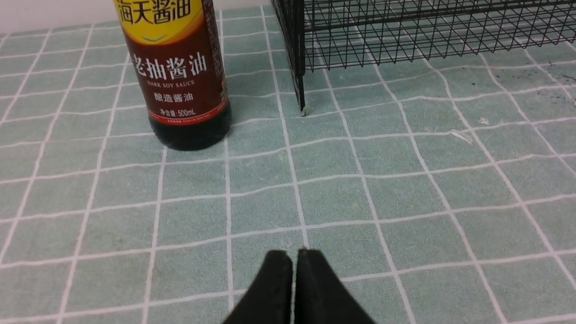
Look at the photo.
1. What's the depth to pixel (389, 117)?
370 mm.
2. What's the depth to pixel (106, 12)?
518 mm.
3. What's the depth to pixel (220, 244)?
278 mm.
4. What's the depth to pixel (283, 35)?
457 mm.
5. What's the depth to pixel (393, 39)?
471 mm.
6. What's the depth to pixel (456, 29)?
488 mm.
